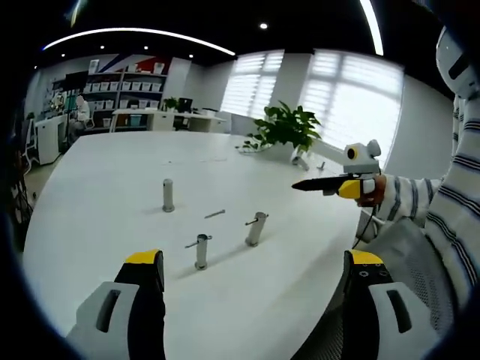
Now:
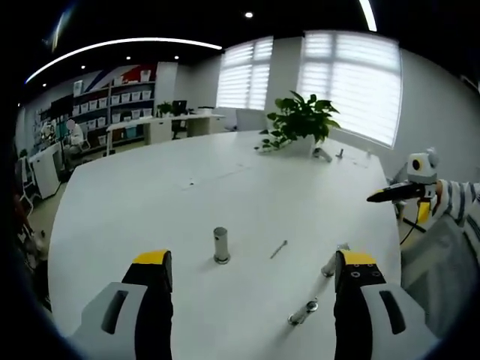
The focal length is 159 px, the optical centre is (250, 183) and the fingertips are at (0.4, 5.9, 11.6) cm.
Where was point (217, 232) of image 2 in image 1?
[165, 182]
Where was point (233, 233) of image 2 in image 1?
[186, 199]
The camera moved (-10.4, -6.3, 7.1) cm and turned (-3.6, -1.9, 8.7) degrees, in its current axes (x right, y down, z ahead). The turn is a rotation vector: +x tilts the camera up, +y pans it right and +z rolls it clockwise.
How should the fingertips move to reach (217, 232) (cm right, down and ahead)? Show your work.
Match in image 1: (165, 182)
Lens distortion: small
Without the rotation = (165, 182) rotated by (3.6, 1.9, -8.7) degrees = (172, 184)
Parallax in y = 184 - 232 = -48 px
Pixels from centre = 184 - 183 = 1 px
Depth = (focal length * move down - pixels from centre * move ahead) / parallax = (159 * (-6.3) - 1 * 7.1) / (-48) = (-1001.7 - 7.1) / (-48) = -1008.8 / (-48) = 21.0 cm
Right of the camera ~ -4.7 cm
Down from the camera ~ 6.8 cm
From the fingertips = (right, down, depth) - fingertips = (-4.7, 6.8, 21.0) - (0.4, 5.9, 11.6) = (-5.1, 0.9, 9.4) cm
Would closing now pinch that exact spot? no
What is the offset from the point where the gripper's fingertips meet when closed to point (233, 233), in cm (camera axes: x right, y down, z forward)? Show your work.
Match in image 1: (186, 199)
Lens distortion: too large to triangulate
Depth by eye ~ 29.0 cm
Right of the camera ~ -3.3 cm
Down from the camera ~ 9.5 cm
From the fingertips = (right, down, depth) - fingertips = (-3.3, 9.5, 29.0) - (0.4, 5.9, 11.6) = (-3.7, 3.6, 17.4) cm
Would closing now pinch that exact spot? no
